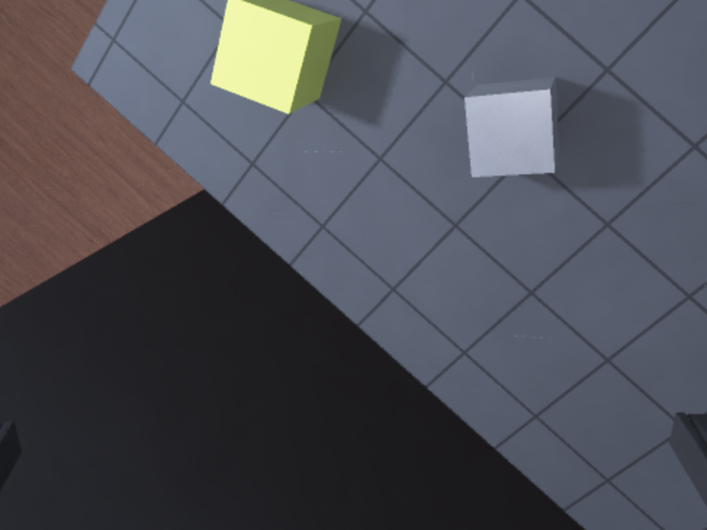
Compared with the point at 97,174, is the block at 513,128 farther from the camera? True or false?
False

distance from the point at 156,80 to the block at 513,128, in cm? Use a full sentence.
Going straight from the point at 156,80 to the block at 513,128 covers 22.8 centimeters.

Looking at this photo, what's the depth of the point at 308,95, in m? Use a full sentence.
Along the camera's viewing axis, the point at 308,95 is 0.405 meters out.

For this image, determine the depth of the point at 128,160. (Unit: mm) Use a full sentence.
Seen from the camera, the point at 128,160 lies at a depth of 1352 millimeters.

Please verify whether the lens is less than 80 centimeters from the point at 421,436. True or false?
False

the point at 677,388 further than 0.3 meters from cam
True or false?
True

